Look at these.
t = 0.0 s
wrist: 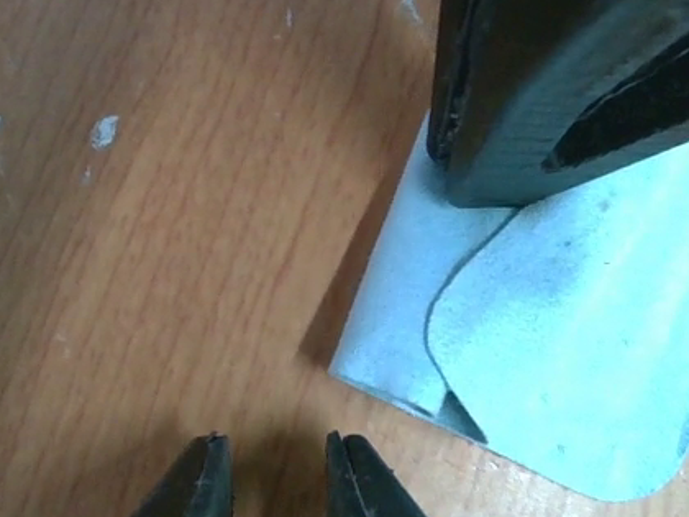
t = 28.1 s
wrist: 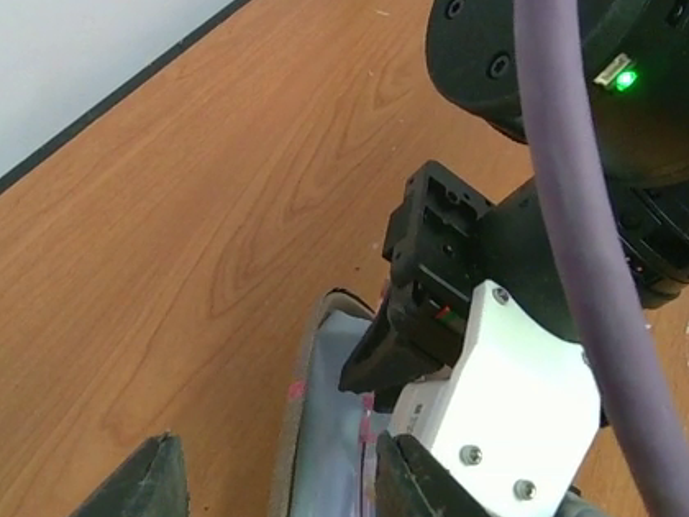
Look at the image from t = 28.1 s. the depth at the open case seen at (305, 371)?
Close to 30.7 centimeters.

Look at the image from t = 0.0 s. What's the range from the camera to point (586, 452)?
I'd say 10.7 centimeters.

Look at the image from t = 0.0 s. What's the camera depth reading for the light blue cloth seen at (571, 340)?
Estimated at 10.8 centimeters.

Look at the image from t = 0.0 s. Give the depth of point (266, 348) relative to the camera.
It's roughly 10.2 centimeters from the lens.

